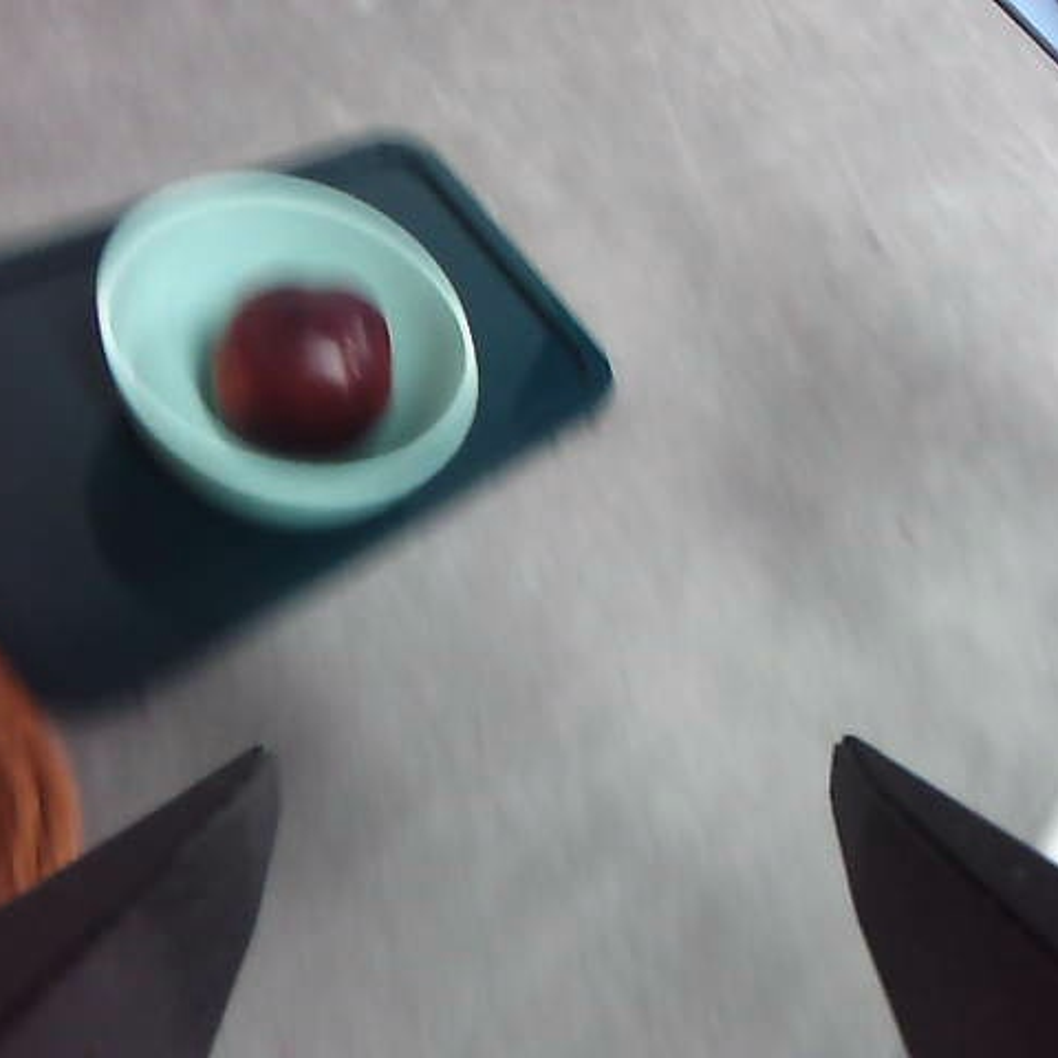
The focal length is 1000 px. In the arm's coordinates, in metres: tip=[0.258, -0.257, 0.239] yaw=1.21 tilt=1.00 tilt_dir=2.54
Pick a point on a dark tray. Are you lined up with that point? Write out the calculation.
Dark tray: pixel (93, 567)
Spot straight below the gripper: (309, 1029)
Error right in the image ≈ -0.090 m
Error up in the image ≈ 0.130 m
Image right, in the arm's axes = (cos(yaw), sin(yaw)) = (cos(1.21), sin(1.21)) = (0.353, 0.936)
Image up, in the arm's axes = (-sin(yaw), cos(yaw)) = (-0.936, 0.353)
Move = error right · image right + error up · image up = -0.090 · (0.353, 0.936) + 0.130 · (-0.936, 0.353) = (-0.153, -0.038) m
Goal = tip + move = (0.258, -0.257) + (-0.153, -0.038) = (0.105, -0.295) m
Length of the move = √((-0.153)² + (-0.038)²) = 0.158 m
Lined up (within 0.02 m)? 0.158 ≥ 0.02, so no
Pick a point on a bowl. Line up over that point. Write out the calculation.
Bowl: pixel (221, 236)
Spot straight below the gripper: (309, 1029)
Error right in the image ≈ -0.073 m
Error up in the image ≈ 0.244 m
Image right, in the arm's axes = (cos(yaw), sin(yaw)) = (cos(1.21), sin(1.21)) = (0.353, 0.936)
Image up, in the arm's axes = (-sin(yaw), cos(yaw)) = (-0.936, 0.353)
Move = error right · image right + error up · image up = -0.073 · (0.353, 0.936) + 0.244 · (-0.936, 0.353) = (-0.254, 0.018) m
Goal = tip + move = (0.258, -0.257) + (-0.254, 0.018) = (0.004, -0.239) m
Length of the move = √((-0.254)² + 0.018²) = 0.255 m
Already lined up (within 0.02 m)? 0.255 ≥ 0.02, so no
